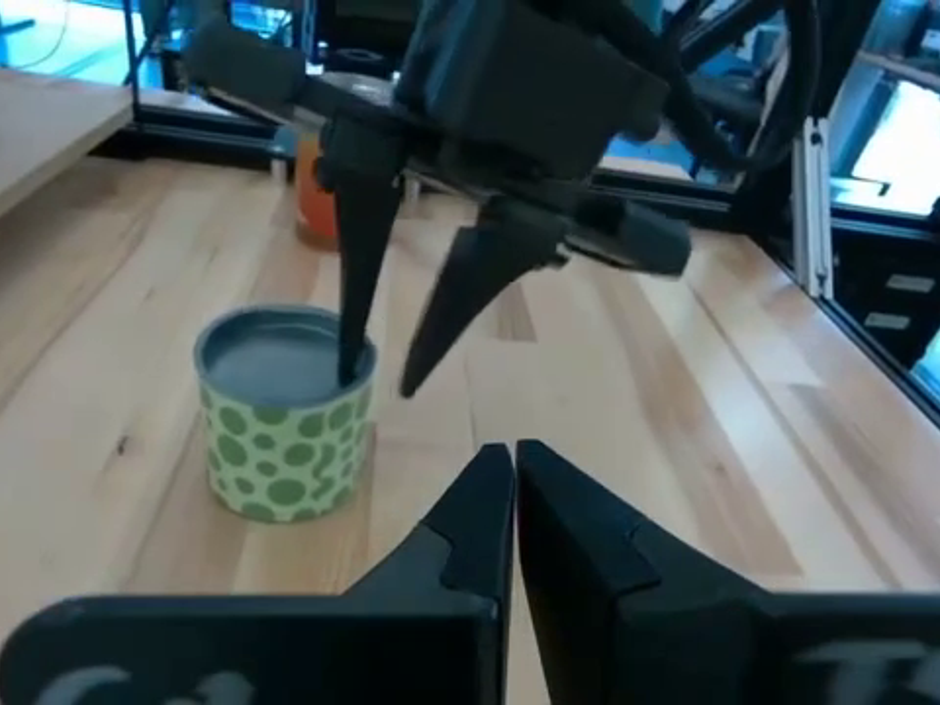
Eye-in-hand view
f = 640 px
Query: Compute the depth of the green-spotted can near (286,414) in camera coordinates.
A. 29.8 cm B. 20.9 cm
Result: B. 20.9 cm
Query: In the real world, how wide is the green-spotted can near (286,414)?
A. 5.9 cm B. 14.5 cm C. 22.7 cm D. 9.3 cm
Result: A. 5.9 cm
